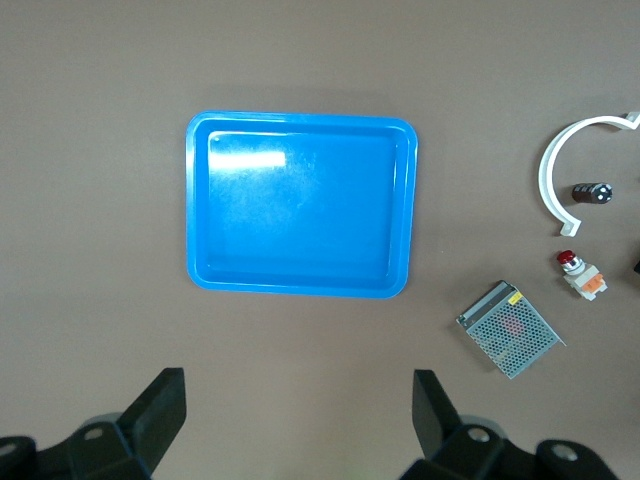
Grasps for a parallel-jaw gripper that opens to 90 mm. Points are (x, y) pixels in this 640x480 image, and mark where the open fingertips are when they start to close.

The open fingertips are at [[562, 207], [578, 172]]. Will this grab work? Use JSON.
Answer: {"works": false, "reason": "slips"}

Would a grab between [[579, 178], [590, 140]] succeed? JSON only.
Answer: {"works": false, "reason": "misses"}

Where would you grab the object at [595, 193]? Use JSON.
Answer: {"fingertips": [[586, 209], [591, 176]]}

